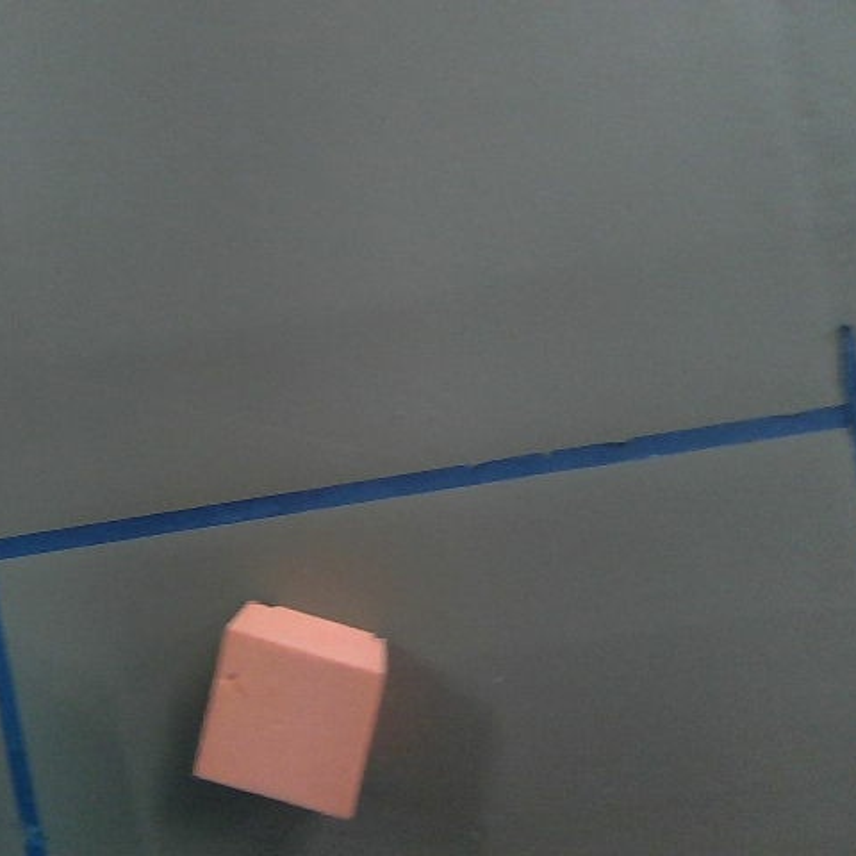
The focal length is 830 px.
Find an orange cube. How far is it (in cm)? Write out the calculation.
Position in the image: (300, 678)
Opposite edges: (212, 689), (374, 726)
Apparent size = sqrt((374 - 212)**2 + (726 - 689)**2) = 166 px
Real size ~ 6.4 cm
Distance from the camera = focal length * real size / apparent size = 830 * 6.4 / 166 = 32.0 cm
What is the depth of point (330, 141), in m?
0.37
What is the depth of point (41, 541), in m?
0.39
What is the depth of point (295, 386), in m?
0.38
